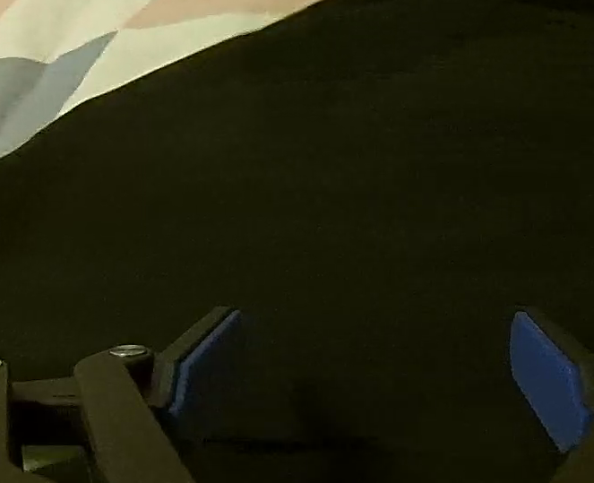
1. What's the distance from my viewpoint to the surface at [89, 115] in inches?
12.8 inches
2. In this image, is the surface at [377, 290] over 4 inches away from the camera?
yes
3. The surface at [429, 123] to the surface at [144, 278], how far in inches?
5.1 inches
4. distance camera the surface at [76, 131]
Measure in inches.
12.5 inches
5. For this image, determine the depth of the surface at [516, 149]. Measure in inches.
9.7 inches
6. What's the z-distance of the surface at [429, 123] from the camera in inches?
10.5 inches
